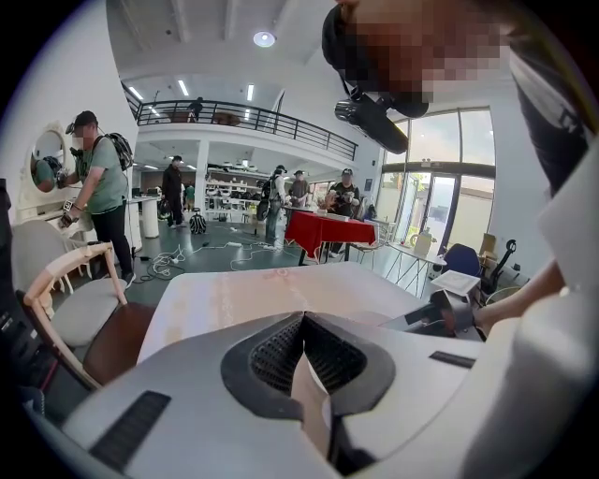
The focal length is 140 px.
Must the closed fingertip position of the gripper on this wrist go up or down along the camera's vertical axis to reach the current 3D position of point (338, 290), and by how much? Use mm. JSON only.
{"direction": "down", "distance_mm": 75}

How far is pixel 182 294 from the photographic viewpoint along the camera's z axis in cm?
24.0

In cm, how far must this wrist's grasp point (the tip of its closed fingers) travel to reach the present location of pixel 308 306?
20.0

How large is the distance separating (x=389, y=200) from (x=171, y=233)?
231.74 inches

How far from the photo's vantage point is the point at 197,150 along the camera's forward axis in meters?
3.540

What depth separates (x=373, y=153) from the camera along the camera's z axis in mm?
4138

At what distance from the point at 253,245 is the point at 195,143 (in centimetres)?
366.6

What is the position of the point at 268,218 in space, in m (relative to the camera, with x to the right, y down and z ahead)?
(-0.700, -0.490, 2.872)

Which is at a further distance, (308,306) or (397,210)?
(397,210)

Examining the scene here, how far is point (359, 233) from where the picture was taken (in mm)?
1407

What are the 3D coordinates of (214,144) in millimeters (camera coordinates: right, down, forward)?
(-2448, -2748, 3161)

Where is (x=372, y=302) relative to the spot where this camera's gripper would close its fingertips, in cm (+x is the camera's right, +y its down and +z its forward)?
(17.2, 10.1, 21.4)

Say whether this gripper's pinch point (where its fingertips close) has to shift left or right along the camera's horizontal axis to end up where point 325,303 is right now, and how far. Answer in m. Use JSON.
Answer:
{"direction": "right", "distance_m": 0.045}

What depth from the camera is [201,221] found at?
2465 mm

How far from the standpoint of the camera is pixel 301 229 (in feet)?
4.897

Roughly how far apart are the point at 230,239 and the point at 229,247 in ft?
1.492

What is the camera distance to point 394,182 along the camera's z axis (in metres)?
3.916

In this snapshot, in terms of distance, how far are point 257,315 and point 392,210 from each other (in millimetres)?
4960

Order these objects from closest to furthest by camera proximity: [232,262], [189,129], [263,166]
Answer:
[232,262]
[189,129]
[263,166]

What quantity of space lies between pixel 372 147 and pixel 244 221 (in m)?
5.199

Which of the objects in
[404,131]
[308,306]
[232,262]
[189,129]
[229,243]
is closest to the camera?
[308,306]

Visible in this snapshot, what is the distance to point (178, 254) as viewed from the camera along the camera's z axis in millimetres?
1558

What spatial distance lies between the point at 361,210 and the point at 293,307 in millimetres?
4782

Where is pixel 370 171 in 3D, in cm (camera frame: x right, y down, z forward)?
(235.2, -243.9, 434.6)

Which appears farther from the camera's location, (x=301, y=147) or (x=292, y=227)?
(x=301, y=147)

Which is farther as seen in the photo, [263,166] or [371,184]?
[263,166]

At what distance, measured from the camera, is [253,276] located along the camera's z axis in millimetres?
363
